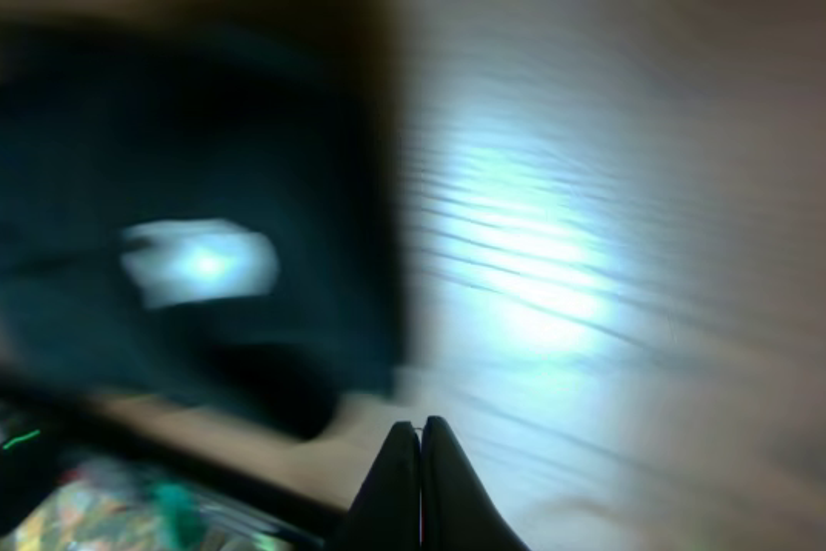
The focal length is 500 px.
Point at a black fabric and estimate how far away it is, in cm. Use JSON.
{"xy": [133, 133], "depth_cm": 17.7}
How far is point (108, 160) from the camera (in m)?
0.181
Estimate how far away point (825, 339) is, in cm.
15.3
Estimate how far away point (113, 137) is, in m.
0.178
